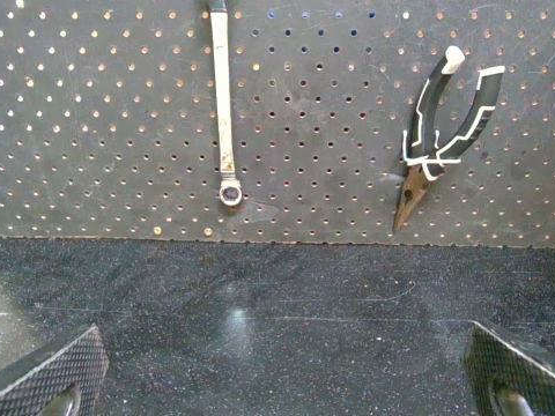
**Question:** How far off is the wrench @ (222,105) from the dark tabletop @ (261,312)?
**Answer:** 17.5 centimeters

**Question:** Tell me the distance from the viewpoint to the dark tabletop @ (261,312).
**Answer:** 30.5 centimeters

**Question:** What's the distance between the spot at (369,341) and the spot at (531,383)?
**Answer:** 22.3 centimeters

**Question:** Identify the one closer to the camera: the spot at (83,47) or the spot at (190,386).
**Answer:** The spot at (190,386)

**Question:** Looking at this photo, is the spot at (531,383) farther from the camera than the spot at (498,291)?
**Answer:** Nope

